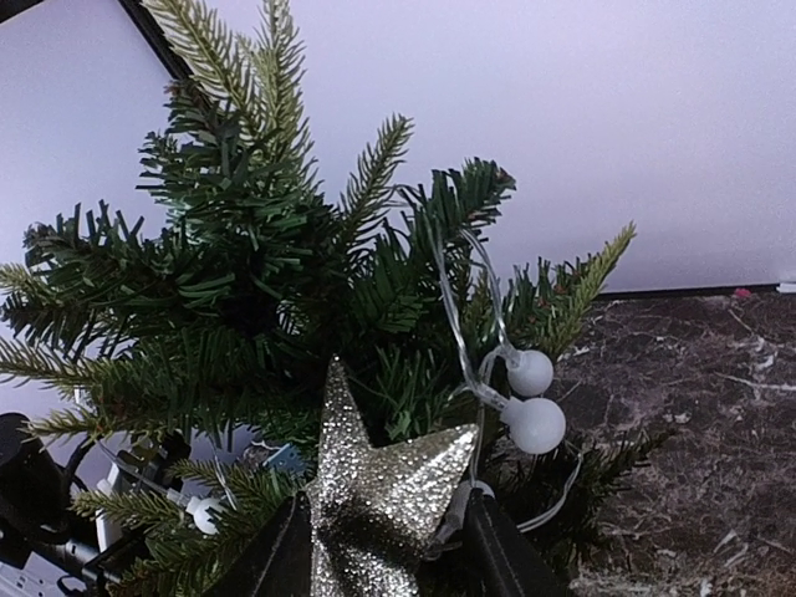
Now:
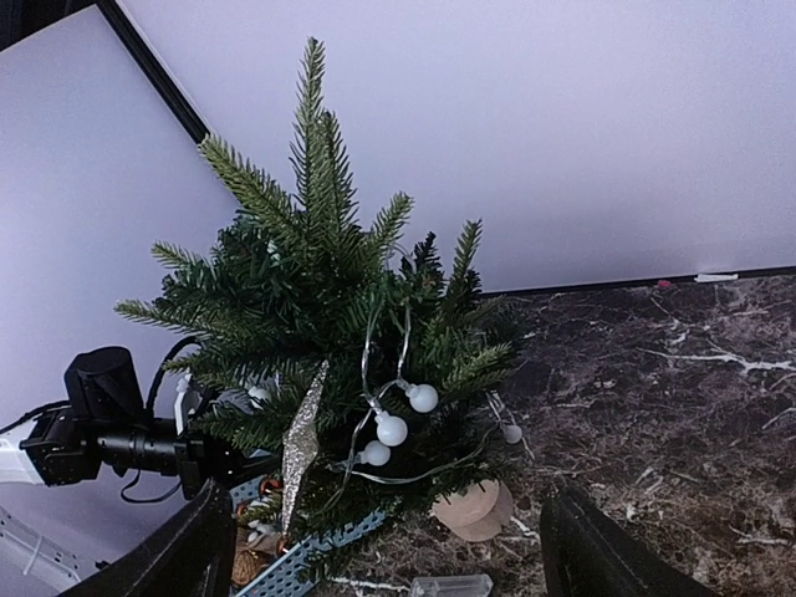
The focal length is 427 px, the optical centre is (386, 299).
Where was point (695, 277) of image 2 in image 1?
[778, 287]
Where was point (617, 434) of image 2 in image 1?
[692, 485]
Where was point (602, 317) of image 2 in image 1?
[671, 332]
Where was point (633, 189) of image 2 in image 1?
[713, 175]
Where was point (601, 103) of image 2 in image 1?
[677, 66]
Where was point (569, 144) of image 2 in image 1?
[637, 117]
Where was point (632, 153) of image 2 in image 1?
[714, 130]
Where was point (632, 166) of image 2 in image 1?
[713, 146]
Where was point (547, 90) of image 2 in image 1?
[612, 47]
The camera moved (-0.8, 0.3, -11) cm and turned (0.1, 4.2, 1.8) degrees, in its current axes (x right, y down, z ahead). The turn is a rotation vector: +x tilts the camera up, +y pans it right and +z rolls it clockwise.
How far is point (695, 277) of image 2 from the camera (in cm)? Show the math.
Same point in image 1: (778, 287)
Lens distortion: too large to triangulate
Estimated depth ≈ 49.3 cm
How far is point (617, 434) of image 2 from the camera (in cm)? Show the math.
Same point in image 1: (692, 485)
Lens distortion: too large to triangulate
Estimated depth ≈ 39.6 cm
